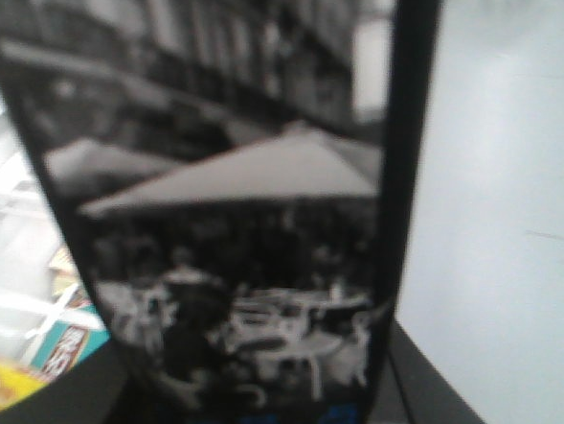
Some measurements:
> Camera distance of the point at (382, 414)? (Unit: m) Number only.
0.070
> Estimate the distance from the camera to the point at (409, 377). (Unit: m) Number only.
0.074
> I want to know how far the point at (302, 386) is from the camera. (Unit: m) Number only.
0.062
